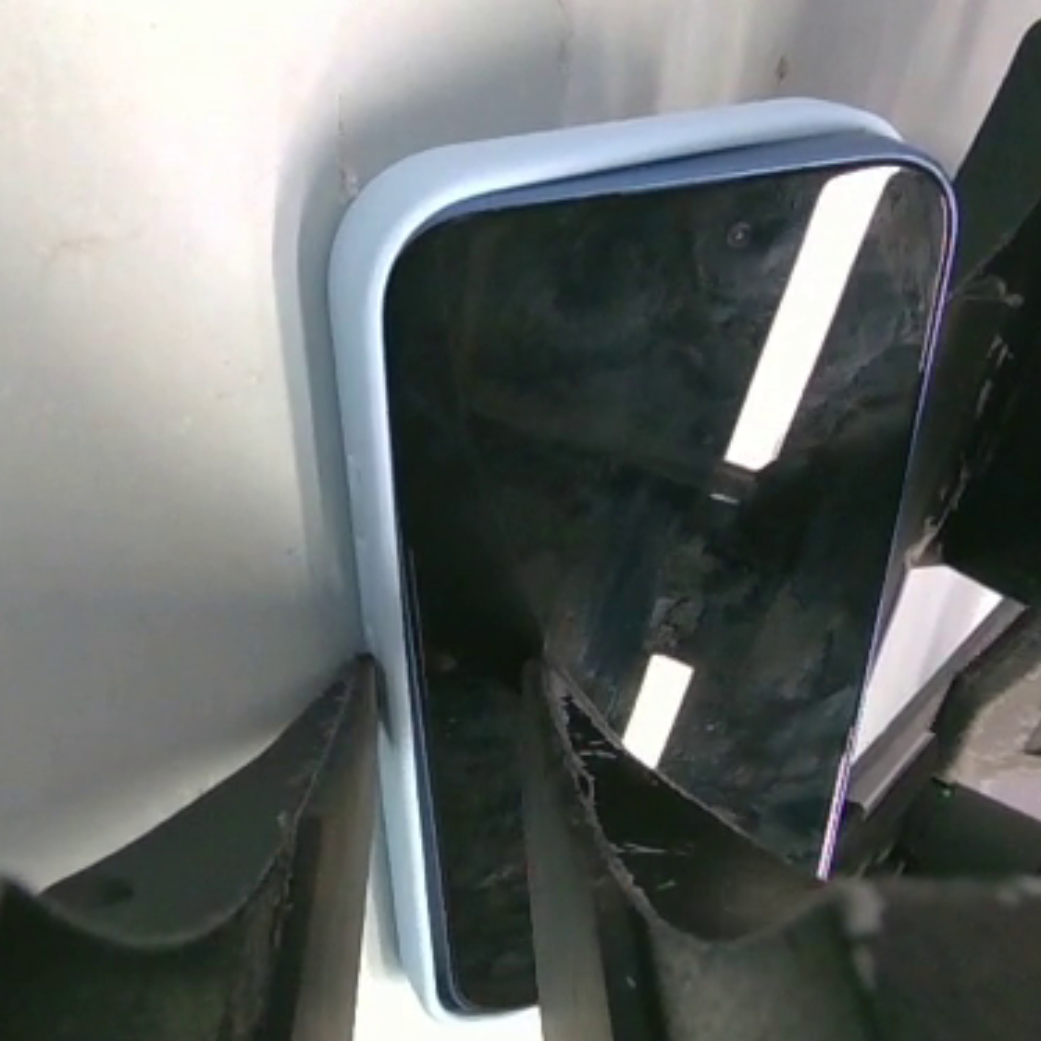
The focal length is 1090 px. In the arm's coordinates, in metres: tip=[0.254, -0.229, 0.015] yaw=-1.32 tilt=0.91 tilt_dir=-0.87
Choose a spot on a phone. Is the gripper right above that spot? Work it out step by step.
Phone: at (587, 489)
Going straight down, the gripper lands at: (443, 681)
Error right in the picture ≈ 0.008 m
Error up in the picture ≈ 0.032 m
Picture right, in the arm's axes = (cos(yaw), sin(yaw)) = (cos(-1.32), sin(-1.32)) = (0.248, -0.969)
Picture up, in the arm's axes = (-sin(yaw), cos(yaw)) = (0.969, 0.248)
Move = error right × picture right + error up × picture up = 0.008 × (0.248, -0.969) + 0.032 × (0.969, 0.248) = (0.033, 0.000) m
New position = tip + move = (0.254, -0.229) + (0.033, 0.000) = (0.287, -0.229) m
Distance to move = √(0.033² + 0.000²) = 0.033 m
Lined up (within 0.02 m)? 0.033 ≥ 0.02, so no
